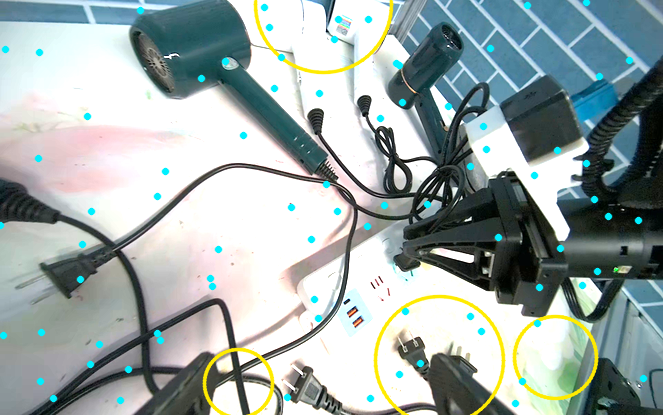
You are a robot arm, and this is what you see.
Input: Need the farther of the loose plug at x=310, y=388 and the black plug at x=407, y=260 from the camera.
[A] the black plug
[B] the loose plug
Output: A
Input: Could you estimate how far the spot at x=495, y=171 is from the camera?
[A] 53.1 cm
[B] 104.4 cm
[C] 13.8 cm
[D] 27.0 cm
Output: C
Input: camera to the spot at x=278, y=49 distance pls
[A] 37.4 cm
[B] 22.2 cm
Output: A
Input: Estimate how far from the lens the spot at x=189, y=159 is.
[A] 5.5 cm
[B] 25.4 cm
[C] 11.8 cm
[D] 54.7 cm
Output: B
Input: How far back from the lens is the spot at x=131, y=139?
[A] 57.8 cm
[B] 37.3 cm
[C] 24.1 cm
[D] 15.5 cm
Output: C
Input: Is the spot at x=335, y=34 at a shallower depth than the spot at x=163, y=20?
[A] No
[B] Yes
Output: A
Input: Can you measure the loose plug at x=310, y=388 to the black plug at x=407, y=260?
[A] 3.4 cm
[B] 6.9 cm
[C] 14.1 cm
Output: C
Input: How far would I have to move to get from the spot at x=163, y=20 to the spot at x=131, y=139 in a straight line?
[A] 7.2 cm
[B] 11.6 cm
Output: B
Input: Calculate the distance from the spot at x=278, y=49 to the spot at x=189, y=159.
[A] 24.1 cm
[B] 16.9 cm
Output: A
